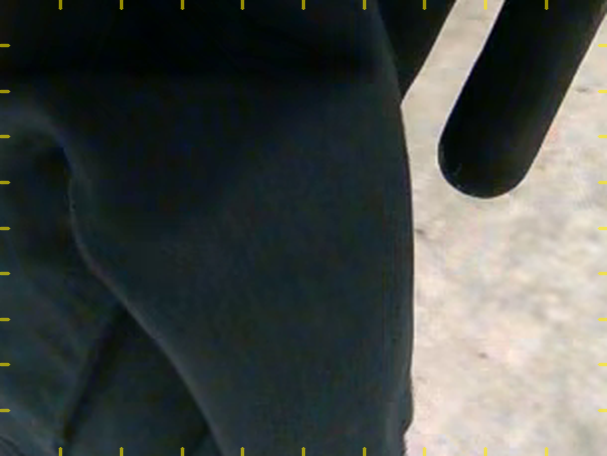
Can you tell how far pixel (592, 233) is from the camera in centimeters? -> 58.3
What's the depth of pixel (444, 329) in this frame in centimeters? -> 62.7
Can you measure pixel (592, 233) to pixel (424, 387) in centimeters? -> 17.2
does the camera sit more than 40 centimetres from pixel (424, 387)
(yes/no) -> Yes.
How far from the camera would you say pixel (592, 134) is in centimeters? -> 58.6
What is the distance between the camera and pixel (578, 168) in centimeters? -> 59.0
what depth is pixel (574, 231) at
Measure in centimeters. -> 58.8
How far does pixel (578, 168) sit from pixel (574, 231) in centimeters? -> 4.7
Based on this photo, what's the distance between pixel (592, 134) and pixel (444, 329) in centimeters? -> 18.4
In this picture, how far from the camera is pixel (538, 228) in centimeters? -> 60.0
